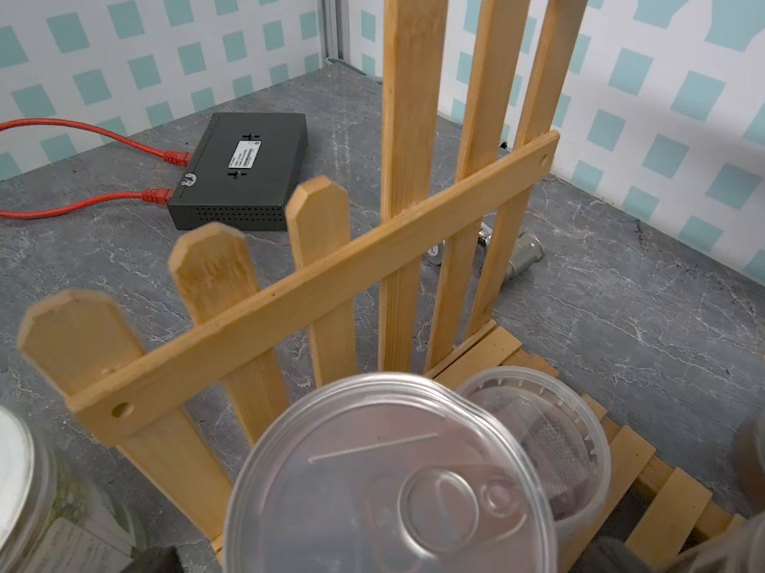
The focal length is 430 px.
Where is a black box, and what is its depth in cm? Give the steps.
Position in the image: (235, 188)
Edges: (186, 171), (299, 172)
Size in the image = √((299 − 186)² + (172 − 171)²) = 113 px
Physical size ≈ 10.5 cm
Distance = focal length × physical size / size in the image = 430 × 10.5 / 113 = 40.0 cm
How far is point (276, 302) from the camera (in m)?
0.136
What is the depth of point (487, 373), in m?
0.192
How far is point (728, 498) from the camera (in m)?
0.246
